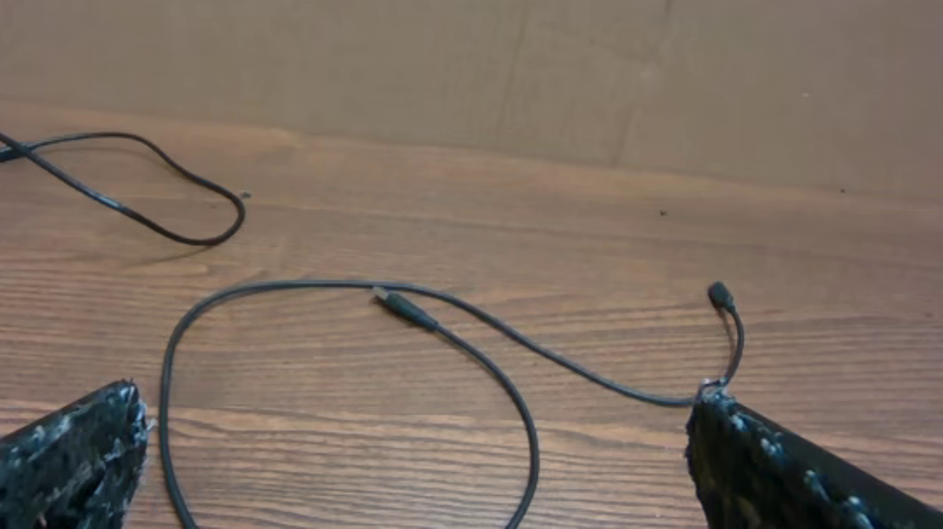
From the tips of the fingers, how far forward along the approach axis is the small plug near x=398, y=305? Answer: Along the gripper's pointing direction, the small plug near x=398, y=305 lies ahead of the fingertips by 0.238 m.
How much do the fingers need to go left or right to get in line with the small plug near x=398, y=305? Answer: The left/right displacement of the small plug near x=398, y=305 relative to the tool tip is 0.018 m left.
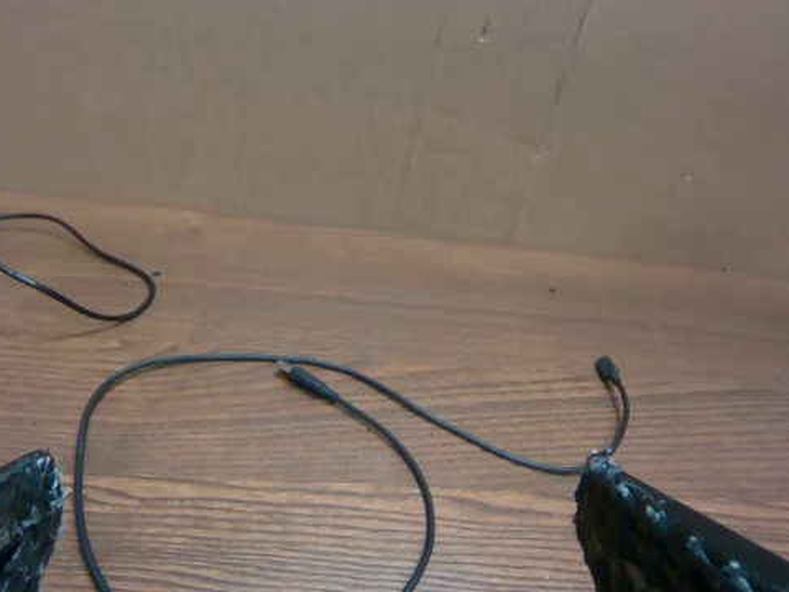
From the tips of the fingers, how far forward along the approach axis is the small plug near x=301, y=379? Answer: Along the gripper's pointing direction, the small plug near x=301, y=379 lies ahead of the fingertips by 0.237 m.
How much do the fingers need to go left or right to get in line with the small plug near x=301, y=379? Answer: The left/right displacement of the small plug near x=301, y=379 relative to the tool tip is 0.018 m left.
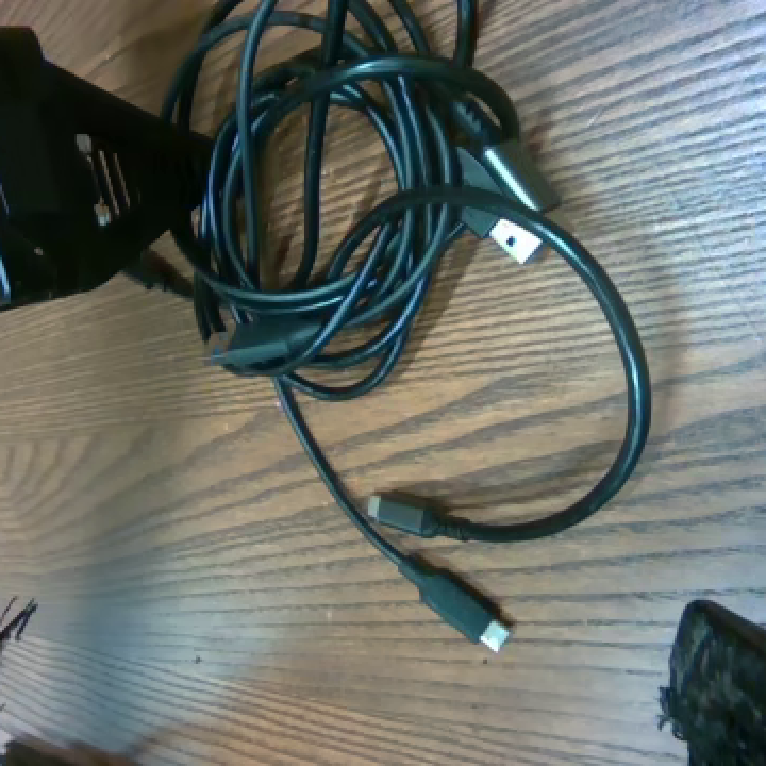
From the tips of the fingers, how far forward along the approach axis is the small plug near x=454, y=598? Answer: Along the gripper's pointing direction, the small plug near x=454, y=598 lies ahead of the fingertips by 0.101 m.
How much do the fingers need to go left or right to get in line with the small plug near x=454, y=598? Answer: The left/right displacement of the small plug near x=454, y=598 relative to the tool tip is 0.036 m right.
